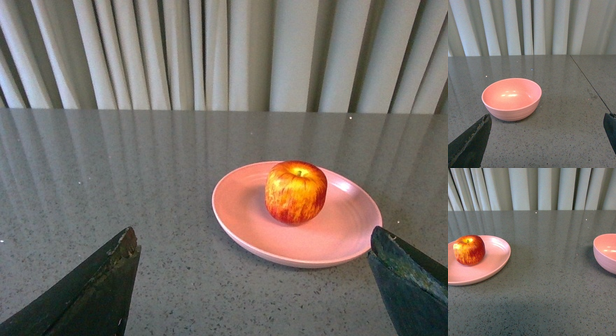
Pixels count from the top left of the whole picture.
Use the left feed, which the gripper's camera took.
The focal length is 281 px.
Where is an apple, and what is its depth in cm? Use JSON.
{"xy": [295, 192], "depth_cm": 29.1}
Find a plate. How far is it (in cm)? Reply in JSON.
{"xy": [242, 209], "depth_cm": 34.9}
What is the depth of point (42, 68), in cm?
68.2
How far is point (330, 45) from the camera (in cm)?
65.8
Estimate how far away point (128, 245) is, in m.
0.09
